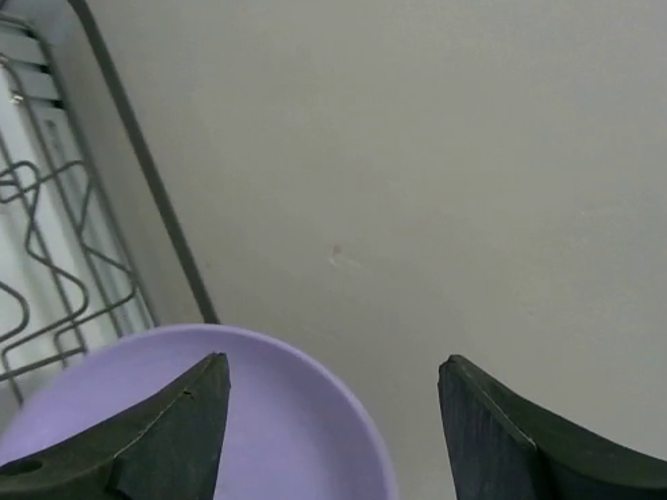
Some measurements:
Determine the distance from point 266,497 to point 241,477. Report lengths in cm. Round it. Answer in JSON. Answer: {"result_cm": 2}
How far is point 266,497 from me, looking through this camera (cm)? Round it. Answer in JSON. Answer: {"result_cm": 28}
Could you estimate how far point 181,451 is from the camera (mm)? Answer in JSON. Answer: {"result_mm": 100}
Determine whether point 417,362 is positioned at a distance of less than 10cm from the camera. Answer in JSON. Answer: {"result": false}
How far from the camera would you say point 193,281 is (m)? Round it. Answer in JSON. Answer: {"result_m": 0.41}
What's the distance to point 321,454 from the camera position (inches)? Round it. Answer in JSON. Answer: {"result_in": 11}
